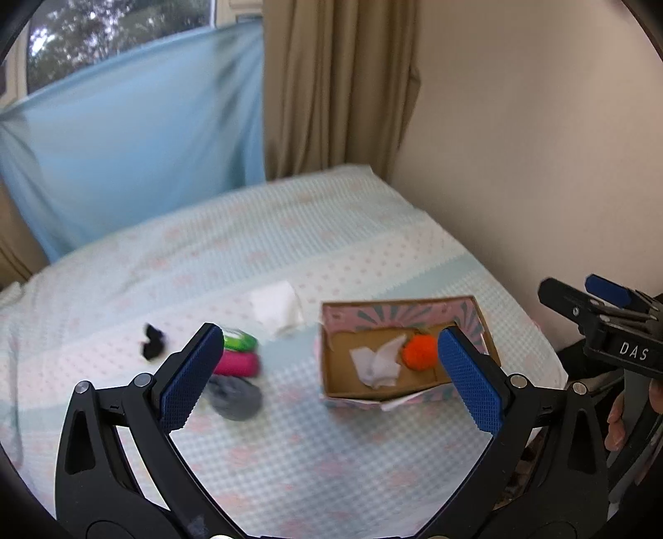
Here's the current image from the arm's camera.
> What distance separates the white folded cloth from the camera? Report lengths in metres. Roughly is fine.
The camera is separated from the white folded cloth by 0.55 m.
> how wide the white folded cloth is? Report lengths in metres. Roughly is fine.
The real width of the white folded cloth is roughly 0.11 m.
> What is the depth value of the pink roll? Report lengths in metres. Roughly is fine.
Relative to the camera, the pink roll sits at a depth of 0.41 m.
